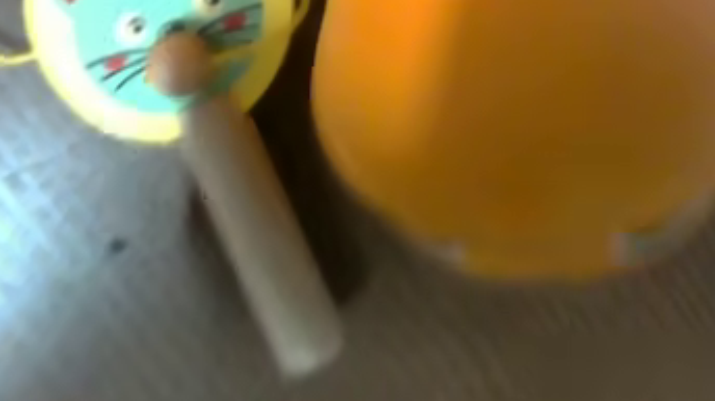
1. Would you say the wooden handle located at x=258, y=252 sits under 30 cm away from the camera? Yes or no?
yes
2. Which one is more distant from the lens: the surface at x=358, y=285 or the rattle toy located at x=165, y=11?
surface at x=358, y=285
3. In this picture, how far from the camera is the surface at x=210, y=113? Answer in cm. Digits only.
12.6
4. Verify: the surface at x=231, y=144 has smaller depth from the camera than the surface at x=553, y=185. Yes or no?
no
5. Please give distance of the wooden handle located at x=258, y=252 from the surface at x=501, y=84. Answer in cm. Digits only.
6.4
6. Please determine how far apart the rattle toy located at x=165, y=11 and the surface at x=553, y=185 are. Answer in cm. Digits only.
7.5
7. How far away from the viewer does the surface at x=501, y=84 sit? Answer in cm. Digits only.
8.6
